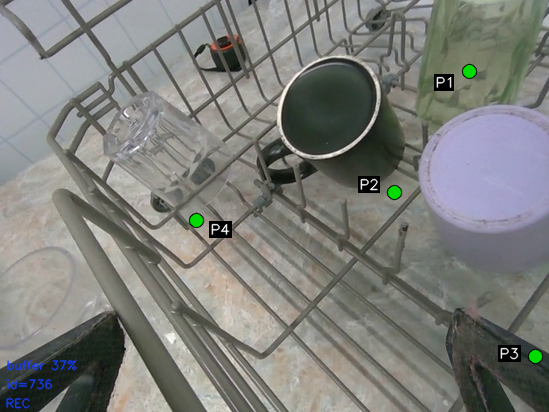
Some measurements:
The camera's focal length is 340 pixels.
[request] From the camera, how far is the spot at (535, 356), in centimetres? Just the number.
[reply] 6.5
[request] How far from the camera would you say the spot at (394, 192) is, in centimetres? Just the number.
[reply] 33.4
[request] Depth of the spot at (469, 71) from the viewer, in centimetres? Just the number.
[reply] 24.3
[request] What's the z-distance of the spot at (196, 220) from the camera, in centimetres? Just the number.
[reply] 38.1
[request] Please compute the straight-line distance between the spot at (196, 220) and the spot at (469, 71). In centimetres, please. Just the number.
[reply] 29.5
